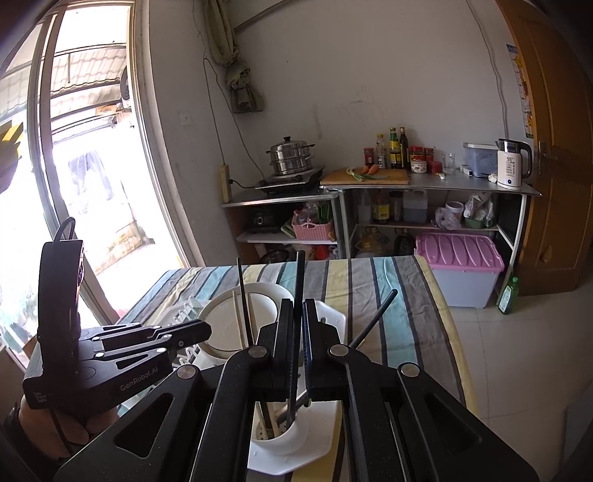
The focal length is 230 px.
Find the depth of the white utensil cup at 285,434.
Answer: In camera coordinates, the white utensil cup at 285,434 has a depth of 15.9 cm.
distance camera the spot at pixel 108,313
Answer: The spot at pixel 108,313 appears at a camera distance of 80.5 cm.
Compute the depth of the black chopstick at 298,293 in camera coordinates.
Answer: The distance from the camera to the black chopstick at 298,293 is 13.6 cm.
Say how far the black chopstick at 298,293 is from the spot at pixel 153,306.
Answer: From the black chopstick at 298,293 to the spot at pixel 153,306 it is 53.1 cm.
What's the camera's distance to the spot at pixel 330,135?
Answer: From the viewpoint of this photo, the spot at pixel 330,135 is 136.9 cm away.
